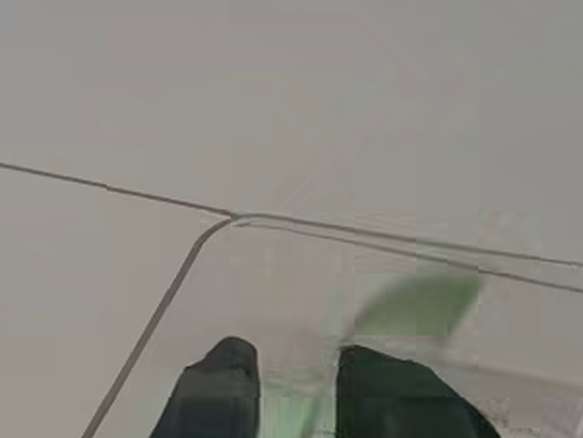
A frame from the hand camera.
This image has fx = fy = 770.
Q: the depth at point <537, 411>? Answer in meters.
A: 0.219 m or so.
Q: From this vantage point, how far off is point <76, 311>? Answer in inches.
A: 10.1 in or so.
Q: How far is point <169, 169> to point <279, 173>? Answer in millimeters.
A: Roughly 47 mm in a straight line.
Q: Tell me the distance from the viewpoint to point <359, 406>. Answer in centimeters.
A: Around 7.6 cm.
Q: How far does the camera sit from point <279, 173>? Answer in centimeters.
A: Point <279, 173> sits about 32.0 cm away.
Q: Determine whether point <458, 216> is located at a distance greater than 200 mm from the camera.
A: Yep
